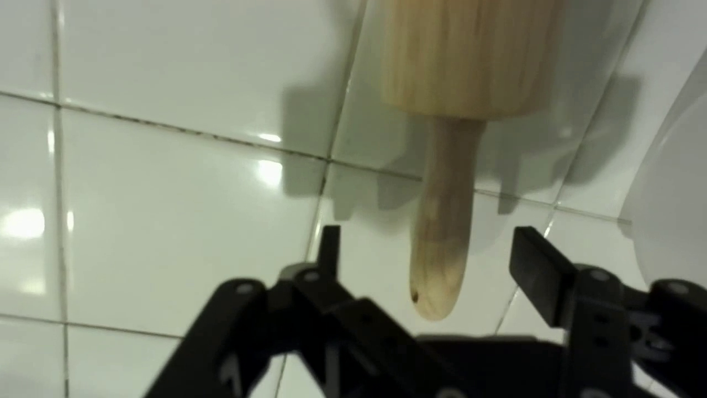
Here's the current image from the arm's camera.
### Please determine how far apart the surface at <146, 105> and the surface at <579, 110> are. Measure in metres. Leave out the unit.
0.185

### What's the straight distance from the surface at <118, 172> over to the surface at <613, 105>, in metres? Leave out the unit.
0.219

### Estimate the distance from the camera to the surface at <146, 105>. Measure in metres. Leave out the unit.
0.165

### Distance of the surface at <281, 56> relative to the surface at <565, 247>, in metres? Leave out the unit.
0.165

